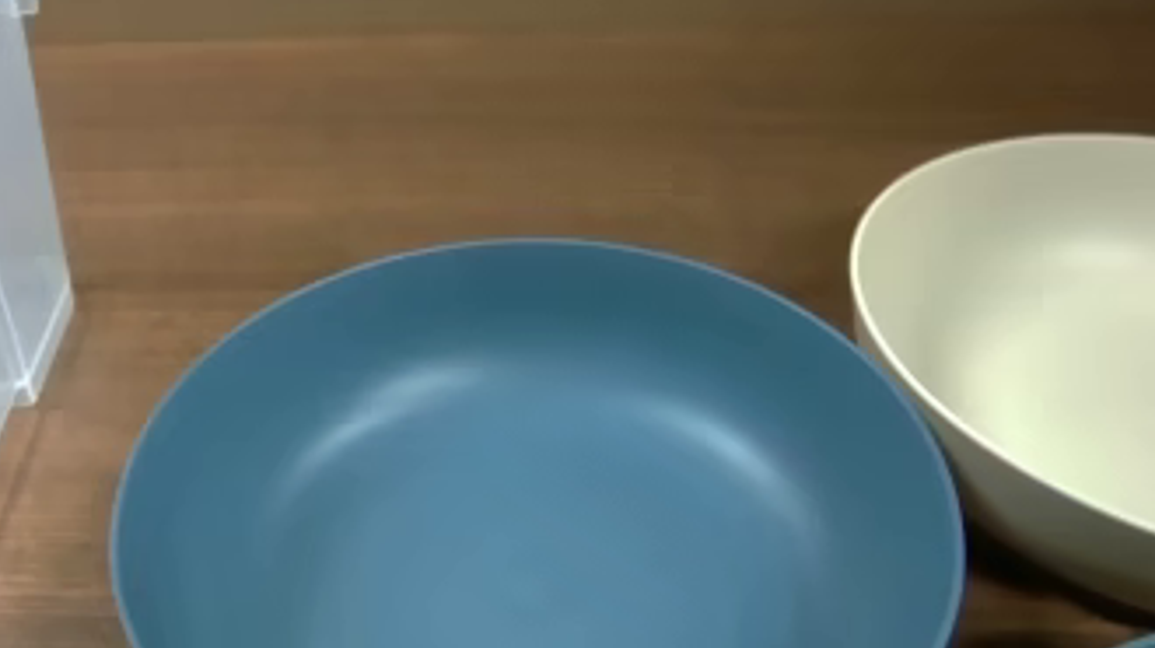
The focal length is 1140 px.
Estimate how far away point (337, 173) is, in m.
0.482
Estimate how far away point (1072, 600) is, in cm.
29.6
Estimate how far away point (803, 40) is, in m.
0.574
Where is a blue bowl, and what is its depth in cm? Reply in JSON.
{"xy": [540, 551], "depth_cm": 31.3}
